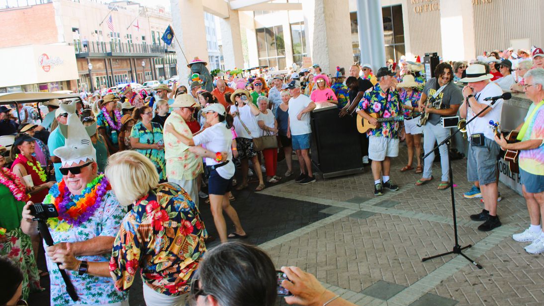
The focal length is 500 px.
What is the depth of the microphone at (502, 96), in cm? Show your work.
Opposite edges: (483, 100), (511, 94)
Real size across the line of sight ≈ 30.7 cm
Apparent size = sqrt((511 - 483)^2 + (100 - 94)^2) = 29 px
Distance from the camera = focal length * real size / apparent size = 500 * 30.7 / 29 = 529.3 cm
